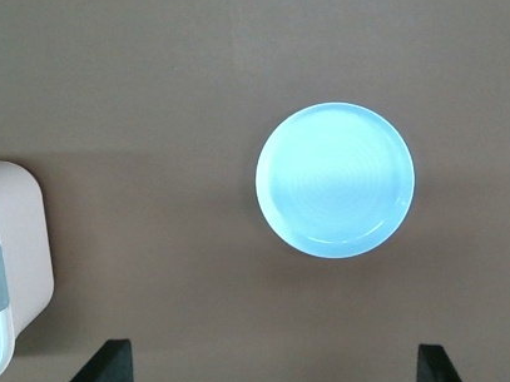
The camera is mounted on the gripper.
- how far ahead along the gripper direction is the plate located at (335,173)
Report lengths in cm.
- Roughly 42.1 centimetres
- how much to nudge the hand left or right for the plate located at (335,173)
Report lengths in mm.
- Right by 43 millimetres
